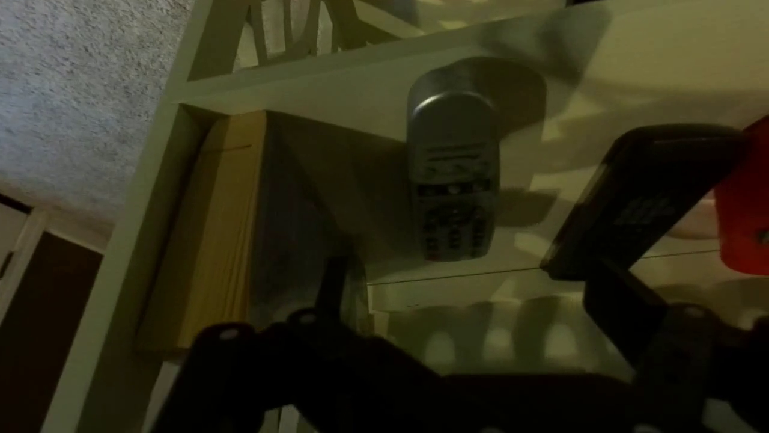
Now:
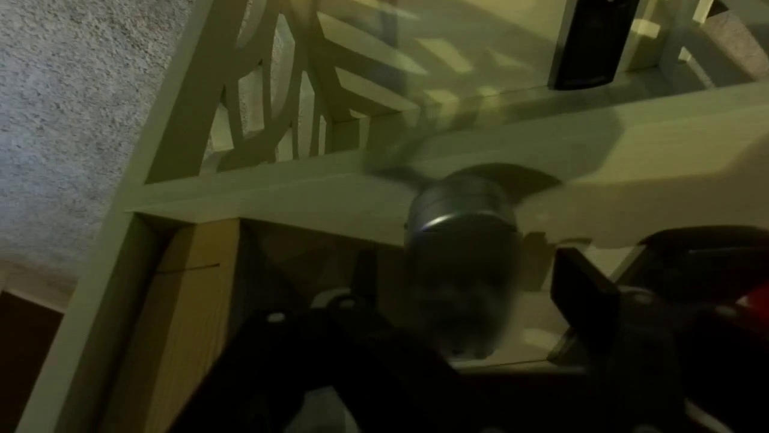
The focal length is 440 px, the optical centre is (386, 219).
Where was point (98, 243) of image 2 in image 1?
[153, 127]
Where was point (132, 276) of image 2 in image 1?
[181, 154]
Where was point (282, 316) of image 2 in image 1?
on the gripper
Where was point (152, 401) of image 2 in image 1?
[203, 241]
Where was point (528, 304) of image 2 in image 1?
[517, 207]
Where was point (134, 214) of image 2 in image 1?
[180, 105]
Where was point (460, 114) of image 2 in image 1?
hidden
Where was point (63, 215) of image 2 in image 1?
[96, 158]
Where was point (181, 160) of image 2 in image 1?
[215, 67]
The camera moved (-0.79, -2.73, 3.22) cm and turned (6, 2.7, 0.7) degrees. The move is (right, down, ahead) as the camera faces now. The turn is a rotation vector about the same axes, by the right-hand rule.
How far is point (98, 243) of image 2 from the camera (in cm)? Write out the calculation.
In image 1: (153, 127)
Lens distortion: small
With the camera's turn undone = (153, 127) rotated by (-6, -2.7, -0.7) degrees = (129, 175)
Disparity in y = 175 - 243 = -68 px
Pixels from centre = 175 - 219 = -44 px
Depth = (focal length · move down - pixels from centre · move ahead) / disparity = (440 · (-2.73) - (-44) · 3.22) / (-68) = (-1201.2 - (-141.68)) / (-68) = -1059.52 / (-68) = 15.6 cm
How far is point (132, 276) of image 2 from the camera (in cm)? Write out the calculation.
In image 1: (181, 154)
Lens distortion: small
With the camera's turn undone = (181, 154) rotated by (-6, -2.7, -0.7) degrees = (157, 202)
Disparity in y = 202 - 276 = -74 px
Pixels from centre = 202 - 219 = -17 px
Depth = (focal length · move down - pixels from centre · move ahead) / disparity = (440 · (-2.73) - (-17) · 3.22) / (-74) = (-1201.2 - (-54.74)) / (-74) = -1146.46 / (-74) = 15.5 cm
